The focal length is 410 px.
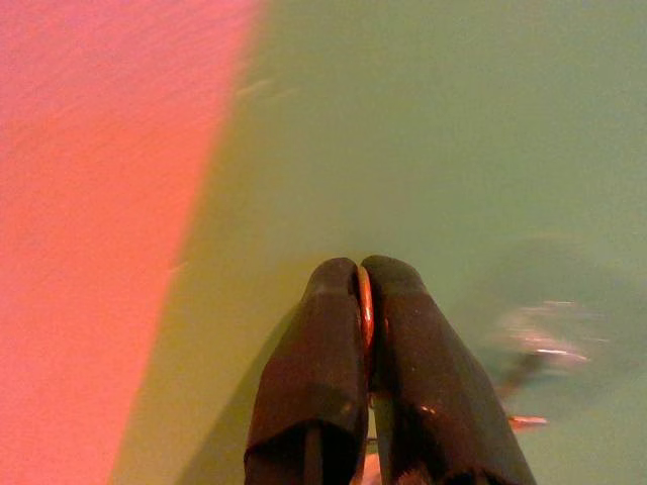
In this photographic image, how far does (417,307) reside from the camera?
74 mm

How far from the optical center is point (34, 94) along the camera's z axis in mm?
85

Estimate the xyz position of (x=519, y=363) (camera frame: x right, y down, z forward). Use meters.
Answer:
(0.051, 0.032, 0.109)

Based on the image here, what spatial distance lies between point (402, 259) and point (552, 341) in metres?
0.047

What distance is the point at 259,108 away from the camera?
8.4 centimetres

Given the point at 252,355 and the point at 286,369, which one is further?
the point at 252,355

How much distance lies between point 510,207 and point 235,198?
0.062 metres

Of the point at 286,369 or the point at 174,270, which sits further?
the point at 174,270

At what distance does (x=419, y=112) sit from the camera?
3.33 inches

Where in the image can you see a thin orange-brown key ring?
(365,314)

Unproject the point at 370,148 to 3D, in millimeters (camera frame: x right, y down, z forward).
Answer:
(9, -20, 88)

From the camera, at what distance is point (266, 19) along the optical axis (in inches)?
2.99

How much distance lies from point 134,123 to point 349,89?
4.6 cm

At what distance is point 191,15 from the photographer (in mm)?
76

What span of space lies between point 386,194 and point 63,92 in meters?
0.071

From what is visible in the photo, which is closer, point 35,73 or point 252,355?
point 35,73

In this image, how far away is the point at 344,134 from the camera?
0.283 feet

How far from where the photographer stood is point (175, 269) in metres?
0.104
